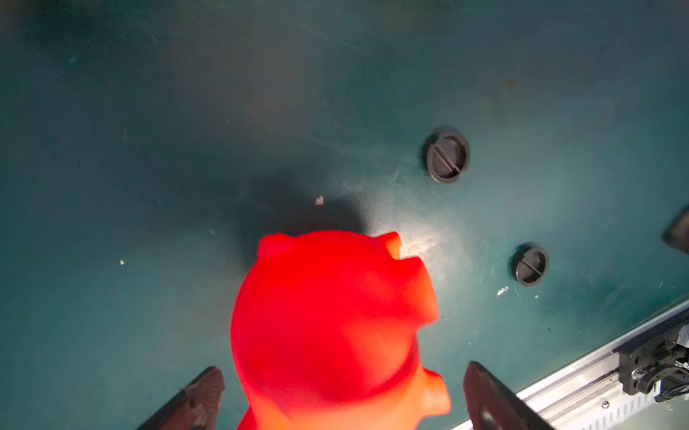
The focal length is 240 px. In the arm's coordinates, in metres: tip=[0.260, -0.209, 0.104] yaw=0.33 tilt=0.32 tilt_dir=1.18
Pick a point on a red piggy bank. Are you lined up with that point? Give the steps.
Red piggy bank: pixel (333, 306)
Where the gripper would land: (341, 358)
Error right in the picture ≈ -0.001 m
Error up in the picture ≈ 0.015 m
Picture right, in the arm's axes = (cos(yaw), sin(yaw)) = (cos(0.33), sin(0.33)) = (0.946, 0.324)
Picture up, in the arm's axes = (-sin(yaw), cos(yaw)) = (-0.324, 0.946)
Move = error right · picture right + error up · picture up = -0.001 · (0.946, 0.324) + 0.015 · (-0.324, 0.946) = (-0.006, 0.014) m
New position = tip + move = (0.260, -0.209) + (-0.006, 0.014) = (0.254, -0.195) m
Length of the move = √((-0.006)² + 0.014²) = 0.015 m
Lined up (within 0.02 m)? 0.015 < 0.02, so yes
